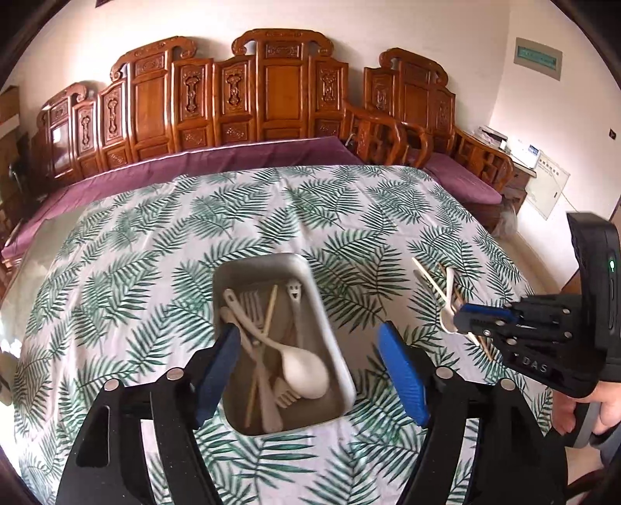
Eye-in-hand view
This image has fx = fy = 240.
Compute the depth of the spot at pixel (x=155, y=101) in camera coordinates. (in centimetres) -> Maybe 81.7 cm.
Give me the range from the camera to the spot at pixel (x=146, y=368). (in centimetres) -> It's 22.8 cm away.
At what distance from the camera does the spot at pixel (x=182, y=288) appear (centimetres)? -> 31.9 cm from the camera.
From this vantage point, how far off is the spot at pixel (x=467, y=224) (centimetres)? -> It's roughly 51.4 cm from the lens.
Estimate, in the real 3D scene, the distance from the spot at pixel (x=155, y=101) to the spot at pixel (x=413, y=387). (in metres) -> That's roughly 1.419 m.
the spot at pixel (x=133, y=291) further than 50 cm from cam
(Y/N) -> N.
